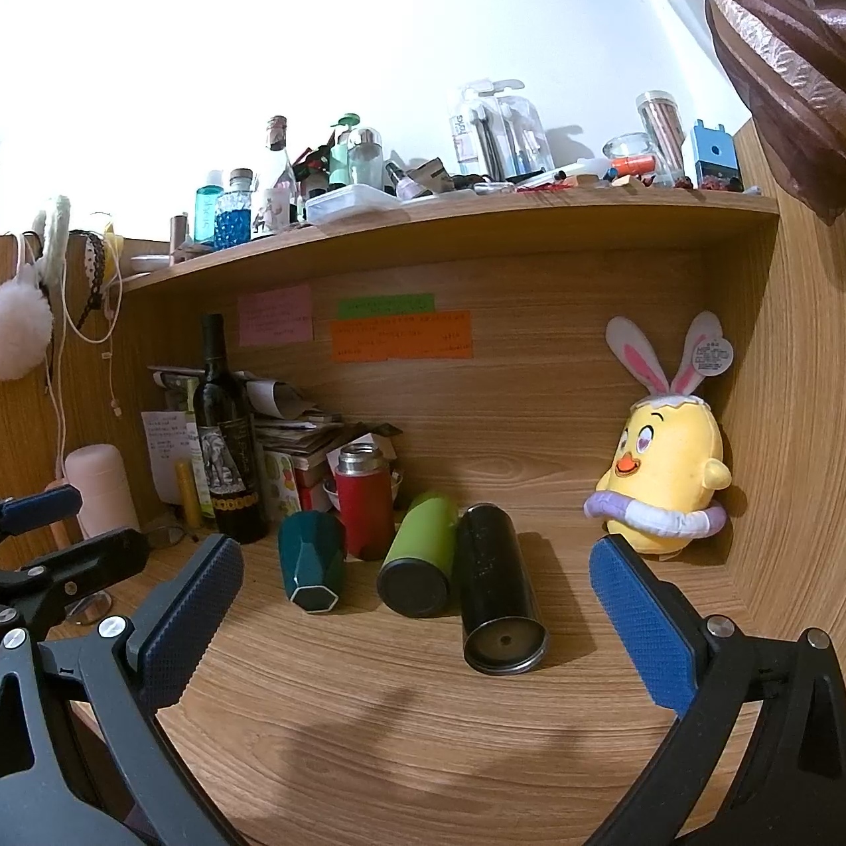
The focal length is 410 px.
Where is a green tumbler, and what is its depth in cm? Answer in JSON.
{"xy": [414, 584], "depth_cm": 34.3}
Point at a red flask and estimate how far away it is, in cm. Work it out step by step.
Pixel: (362, 473)
Edge pixels: (339, 505), (391, 498)
Span in the image = √((391 - 339)² + (505 - 498)²) = 52 px
Physical span ≈ 5.9 cm
Distance from the camera = focal length · physical span / span in the image = 410 · 5.9 / 52 = 46.5 cm
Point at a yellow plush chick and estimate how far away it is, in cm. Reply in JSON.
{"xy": [668, 464], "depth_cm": 35.2}
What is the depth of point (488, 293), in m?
0.514
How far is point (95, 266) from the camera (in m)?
0.393
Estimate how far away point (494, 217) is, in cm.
30.4
